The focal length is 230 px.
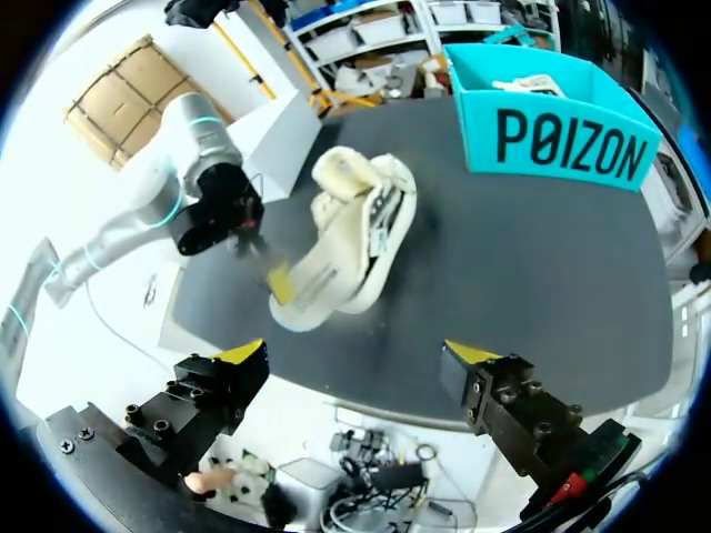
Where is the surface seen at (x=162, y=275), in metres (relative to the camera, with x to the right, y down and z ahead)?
(-1.097, 0.068, 1.011)

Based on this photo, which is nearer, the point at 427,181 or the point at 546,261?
the point at 546,261

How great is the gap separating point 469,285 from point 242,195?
297 millimetres

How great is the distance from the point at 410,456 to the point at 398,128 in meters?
1.089

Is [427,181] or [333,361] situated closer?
[333,361]

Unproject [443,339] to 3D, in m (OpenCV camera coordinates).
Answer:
(0.108, 0.092, 0.264)

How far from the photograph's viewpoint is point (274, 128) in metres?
0.447

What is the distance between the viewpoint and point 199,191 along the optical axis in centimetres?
22.5

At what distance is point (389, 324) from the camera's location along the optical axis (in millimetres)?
301

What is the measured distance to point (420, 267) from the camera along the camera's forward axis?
1.038 ft

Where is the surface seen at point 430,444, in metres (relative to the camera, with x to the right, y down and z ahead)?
(0.287, 0.691, 0.670)

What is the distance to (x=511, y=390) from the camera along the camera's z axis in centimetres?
5.7

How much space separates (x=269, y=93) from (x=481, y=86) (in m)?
1.431

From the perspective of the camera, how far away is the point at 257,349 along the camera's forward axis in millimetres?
93

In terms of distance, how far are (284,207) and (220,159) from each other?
259 mm

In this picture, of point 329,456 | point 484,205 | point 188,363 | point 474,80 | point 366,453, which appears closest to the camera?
point 188,363

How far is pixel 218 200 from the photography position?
22.3cm

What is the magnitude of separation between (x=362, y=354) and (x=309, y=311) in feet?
0.337

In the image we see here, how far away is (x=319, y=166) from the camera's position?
0.958 feet

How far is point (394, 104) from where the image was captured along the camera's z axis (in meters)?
0.525

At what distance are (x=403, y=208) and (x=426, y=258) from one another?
7.8cm

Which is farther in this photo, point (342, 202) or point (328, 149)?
point (328, 149)

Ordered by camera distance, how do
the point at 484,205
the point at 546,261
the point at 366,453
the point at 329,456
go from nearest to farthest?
the point at 546,261 → the point at 484,205 → the point at 366,453 → the point at 329,456
